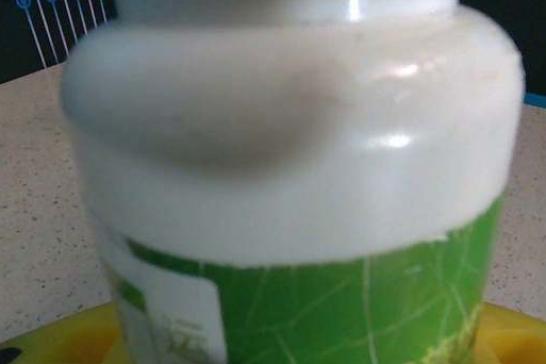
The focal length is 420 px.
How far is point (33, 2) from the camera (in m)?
0.510
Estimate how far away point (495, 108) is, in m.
0.048
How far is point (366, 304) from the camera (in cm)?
4.7
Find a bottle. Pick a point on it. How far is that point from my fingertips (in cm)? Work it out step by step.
Where the fingertips would meet: at (305, 310), depth: about 9.3 cm
Bottle: at (292, 110), depth: about 4.2 cm
Forward = object depth - fingertip depth = 4.2 - 9.3 = -5.1 cm
Right of the fingertips: about -0.2 cm
Down from the fingertips: about -3.9 cm
Total distance = sqrt(forward^2 + right^2 + down^2) = sqrt((-5.1)^2 + (-0.2)^2 + (-3.9)^2) = 6.4 cm
